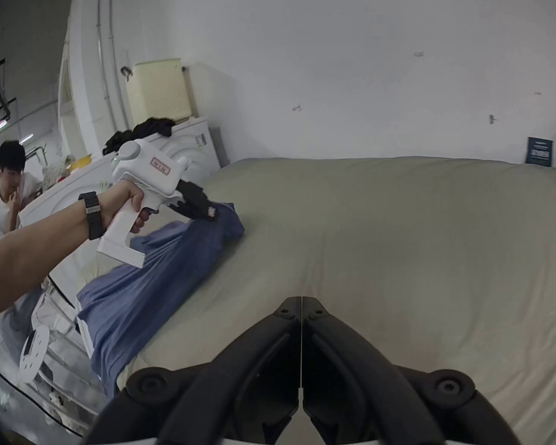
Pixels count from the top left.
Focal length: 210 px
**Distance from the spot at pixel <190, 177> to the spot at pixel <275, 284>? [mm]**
1032 mm

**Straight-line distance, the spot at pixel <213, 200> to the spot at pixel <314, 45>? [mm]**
866 mm

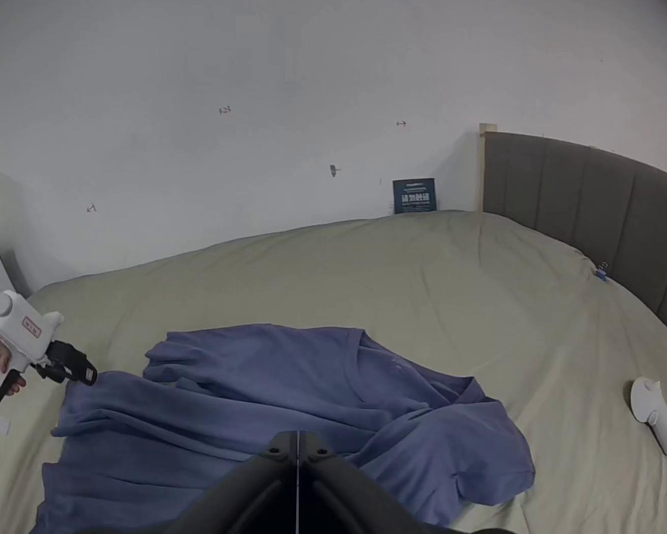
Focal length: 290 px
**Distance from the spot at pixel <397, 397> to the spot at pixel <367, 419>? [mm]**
55 mm

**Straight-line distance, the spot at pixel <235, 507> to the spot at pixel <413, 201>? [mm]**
1142 mm

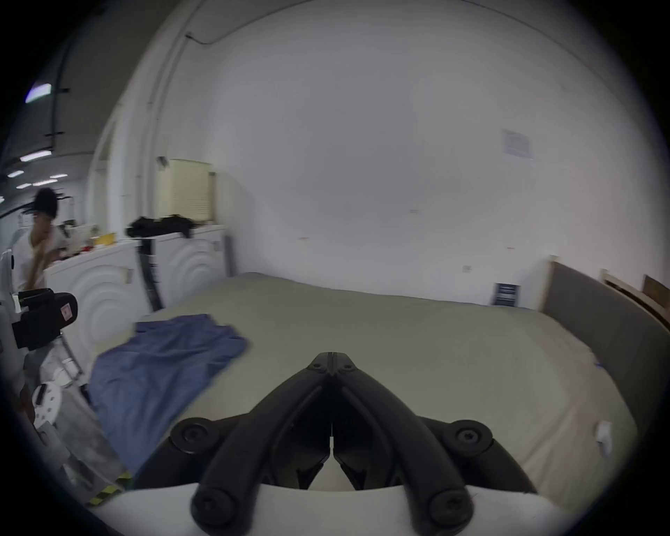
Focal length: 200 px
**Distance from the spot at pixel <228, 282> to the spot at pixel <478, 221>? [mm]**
1513 mm

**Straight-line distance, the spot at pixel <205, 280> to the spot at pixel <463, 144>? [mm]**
1749 mm

